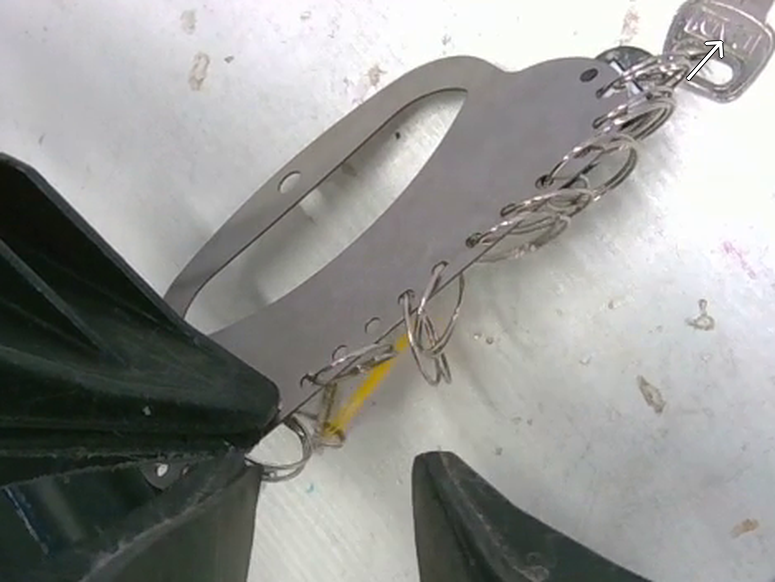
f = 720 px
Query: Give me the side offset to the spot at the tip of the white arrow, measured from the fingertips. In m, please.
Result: right 0.10 m
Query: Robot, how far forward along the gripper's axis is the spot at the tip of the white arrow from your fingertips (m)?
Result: 0.09 m
